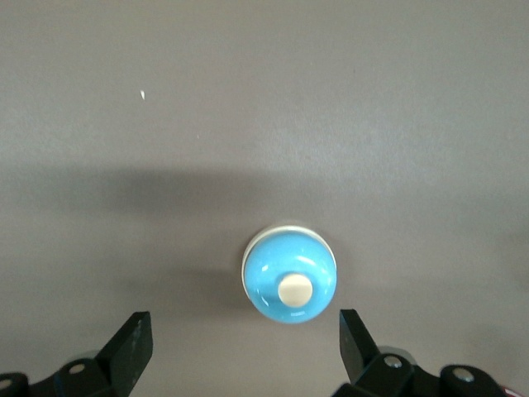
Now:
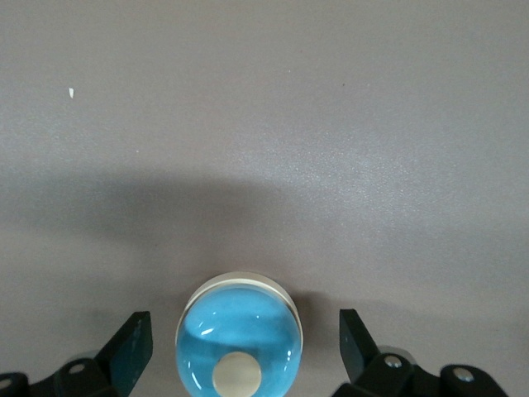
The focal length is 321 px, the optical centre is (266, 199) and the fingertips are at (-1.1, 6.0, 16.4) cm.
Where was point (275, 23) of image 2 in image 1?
[296, 25]
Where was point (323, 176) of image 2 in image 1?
[343, 145]
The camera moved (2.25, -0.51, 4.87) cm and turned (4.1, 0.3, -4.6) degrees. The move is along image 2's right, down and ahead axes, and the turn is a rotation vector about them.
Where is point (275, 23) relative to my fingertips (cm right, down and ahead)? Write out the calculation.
Same point in image 1: (296, 25)
Lens distortion: small
With the camera's turn undone = (296, 25) rotated by (-4.1, -0.3, 4.6) degrees = (306, 56)
Shift in y = 56 − 23 = 33 px
Pixels from centre = 56 − 199 = -143 px
Depth = (focal length × move down − pixels from centre × move ahead) ÷ shift = (321 × (-0.51) − (-143) × 4.87) ÷ 33 = (-163.71 − (-696.41)) ÷ 33 = 532.7 ÷ 33 = 16.1 cm
Right of the camera = (x − centre x) × depth ÷ focal length = (275 − 266) × 16.1 ÷ 321 = 0.5 cm
Down from the camera = (y − centre y) × depth ÷ focal length = (23 − 199) × 16.1 ÷ 321 = -8.8 cm
From the fingertips = (right, down, depth) − fingertips = (0.5, -8.8, 16.1) − (-1.1, 6.0, 16.4) = (1.6, -14.8, -0.3) cm
Between the fingers? no
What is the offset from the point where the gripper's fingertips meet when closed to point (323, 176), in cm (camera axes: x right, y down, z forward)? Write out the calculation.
Same point in image 1: (343, 145)
Lens distortion: small
With the camera's turn undone = (343, 145) rotated by (-4.1, -0.3, 4.6) degrees = (344, 175)
Shift in x = 344 − 323 = 21 px
Pixels from centre = 344 − 266 = 78 px
Depth = (focal length × move right − pixels from centre × move ahead) ÷ shift = (321 × 2.25 − 78 × 4.87) ÷ 21 = (722.25 − 379.86) ÷ 21 = 342.39 ÷ 21 = 16.3 cm
Right of the camera = (x − centre x) × depth ÷ focal length = (323 − 266) × 16.3 ÷ 321 = 2.9 cm
Down from the camera = (y − centre y) × depth ÷ focal length = (176 − 199) × 16.3 ÷ 321 = -1.2 cm
From the fingertips = (right, down, depth) − fingertips = (2.9, -1.2, 16.3) − (-1.1, 6.0, 16.4) = (4.0, -7.2, -0.1) cm
Between the fingers? no
